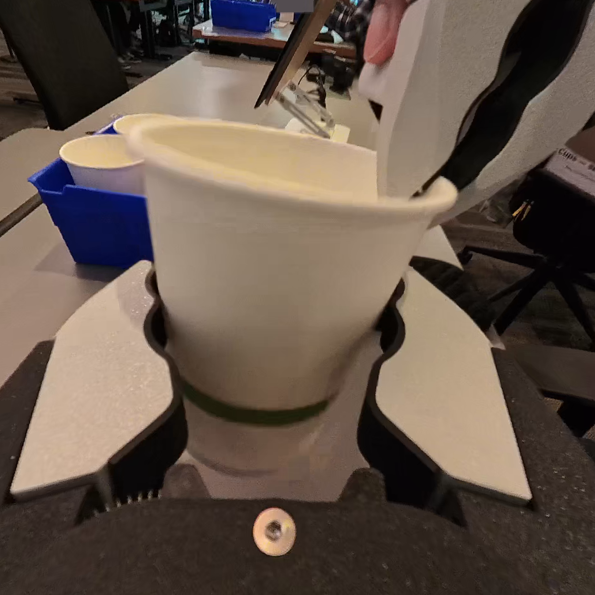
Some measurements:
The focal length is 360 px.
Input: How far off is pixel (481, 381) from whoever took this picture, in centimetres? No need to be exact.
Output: ~8 cm.
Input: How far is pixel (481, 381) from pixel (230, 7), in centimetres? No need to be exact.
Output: ~210 cm.
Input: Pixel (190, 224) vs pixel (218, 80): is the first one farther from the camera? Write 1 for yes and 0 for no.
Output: 0
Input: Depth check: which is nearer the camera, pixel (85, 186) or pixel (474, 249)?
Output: Pixel (85, 186).
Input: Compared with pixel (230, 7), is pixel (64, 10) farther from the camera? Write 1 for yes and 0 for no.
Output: 0
